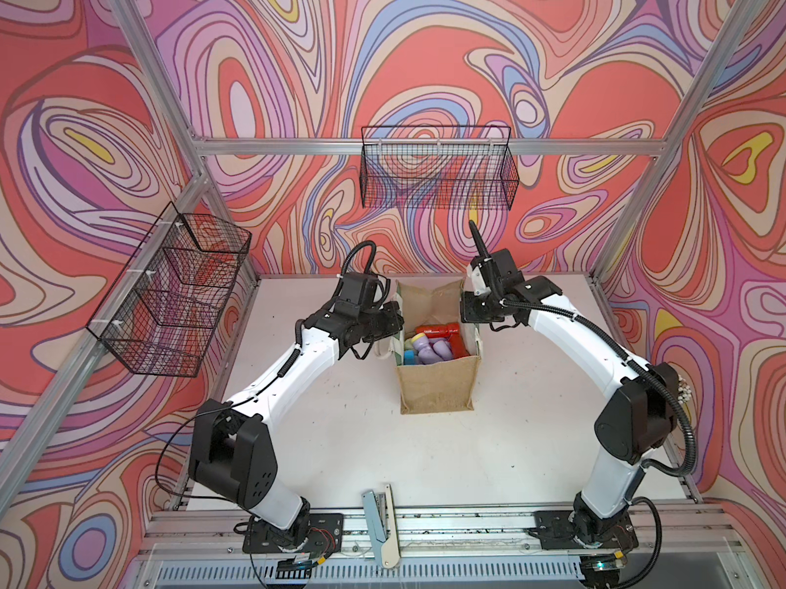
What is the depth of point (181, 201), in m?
0.86
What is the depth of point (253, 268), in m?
1.22
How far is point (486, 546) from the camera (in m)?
0.74
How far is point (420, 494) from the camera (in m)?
0.80
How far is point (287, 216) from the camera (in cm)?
108.6
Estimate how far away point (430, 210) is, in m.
1.09
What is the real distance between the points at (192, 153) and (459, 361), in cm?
82.8
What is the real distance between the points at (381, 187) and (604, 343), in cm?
73.7
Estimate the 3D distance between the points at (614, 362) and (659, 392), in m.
0.07
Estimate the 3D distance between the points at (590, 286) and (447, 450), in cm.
75.8
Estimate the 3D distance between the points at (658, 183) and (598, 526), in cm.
86.2
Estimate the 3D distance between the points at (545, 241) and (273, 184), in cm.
83.5
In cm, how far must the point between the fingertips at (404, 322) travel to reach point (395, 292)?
7.6
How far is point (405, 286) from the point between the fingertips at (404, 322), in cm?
9.7
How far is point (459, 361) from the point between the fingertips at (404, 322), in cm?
17.5
